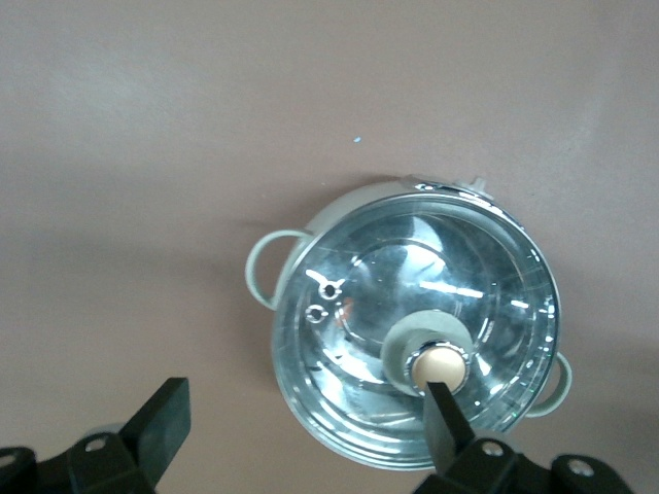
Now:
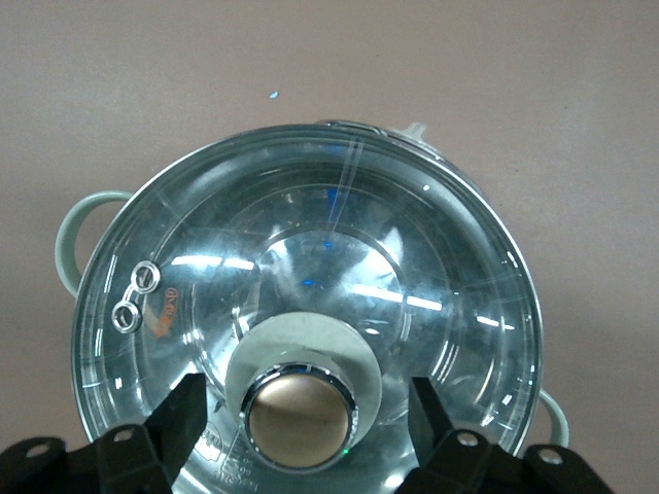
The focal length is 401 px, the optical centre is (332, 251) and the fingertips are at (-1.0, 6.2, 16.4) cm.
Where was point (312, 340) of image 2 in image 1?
[436, 326]
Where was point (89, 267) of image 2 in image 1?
[286, 285]
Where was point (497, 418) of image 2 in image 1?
[523, 377]
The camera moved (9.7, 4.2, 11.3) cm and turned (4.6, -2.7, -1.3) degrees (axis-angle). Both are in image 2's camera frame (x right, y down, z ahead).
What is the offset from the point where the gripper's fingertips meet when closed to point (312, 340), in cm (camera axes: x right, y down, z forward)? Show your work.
In image 1: (436, 326)
Lens distortion: small
Without the rotation = (436, 326) rotated by (-4.6, 2.7, 1.3) degrees = (456, 364)
Shift in x = 456 - 312 = 144 px
Pixels from centre = 456 - 332 = 124 px
Depth = (focal length * move right - pixels from centre * move ahead) / shift = (401 * 9.7 - 124 * 11.3) / 144 = (3889.7 - 1401.2) / 144 = 2488.5 / 144 = 17.3 cm
Right of the camera = (x - centre x) * depth / focal length = (312 - 332) * 17.3 / 401 = -0.9 cm
Down from the camera = (y - centre y) * depth / focal length = (340 - 251) * 17.3 / 401 = 3.8 cm
From the fingertips = (right, down, depth) - fingertips = (-0.9, 3.8, 17.3) - (-1.0, 6.2, 16.4) = (0.1, -2.4, 0.9) cm
If I closed now, would that point be between the fingertips? no
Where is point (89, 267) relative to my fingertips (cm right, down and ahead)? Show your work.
In image 1: (286, 285)
Lens distortion: small
Without the rotation = (286, 285) rotated by (-4.6, 2.7, 1.3) degrees = (304, 317)
Shift in x = 304 - 89 = 215 px
Pixels from centre = 304 - 332 = -28 px
Depth = (focal length * move right - pixels from centre * move ahead) / shift = (401 * 9.7 - (-28) * 11.3) / 215 = (3889.7 - (-316.4)) / 215 = 4206.1 / 215 = 19.6 cm
Right of the camera: about -12.1 cm
Down from the camera: about 0.8 cm
From the fingertips = (right, down, depth) - fingertips = (-12.1, 0.8, 19.6) - (-1.0, 6.2, 16.4) = (-11.1, -5.4, 3.2) cm
If I closed now, would that point be between the fingertips? no
